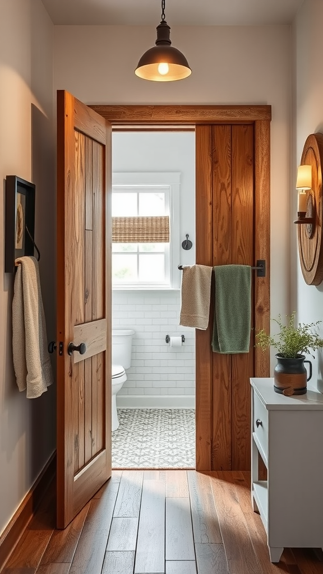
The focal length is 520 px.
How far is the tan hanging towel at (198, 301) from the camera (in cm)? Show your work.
Edges: (197, 264), (193, 328)
Actual size ≈ 38.7 cm
Size in pixels = √((197 - 193)² + (328 - 264)²) = 64 px
Depth = focal length · actual size / size in pixels = 520 · 38.7 / 64 = 314.4 cm
